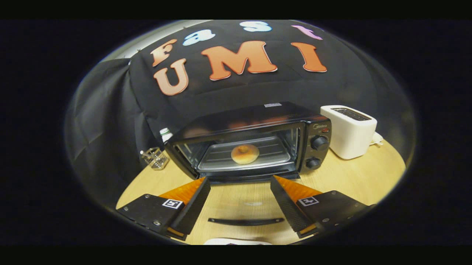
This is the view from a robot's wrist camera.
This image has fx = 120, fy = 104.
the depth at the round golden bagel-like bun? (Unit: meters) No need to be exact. 0.30
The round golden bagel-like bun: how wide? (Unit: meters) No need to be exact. 0.07
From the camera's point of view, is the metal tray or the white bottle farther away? white bottle
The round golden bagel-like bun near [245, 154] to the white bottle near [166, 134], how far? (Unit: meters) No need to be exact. 0.31
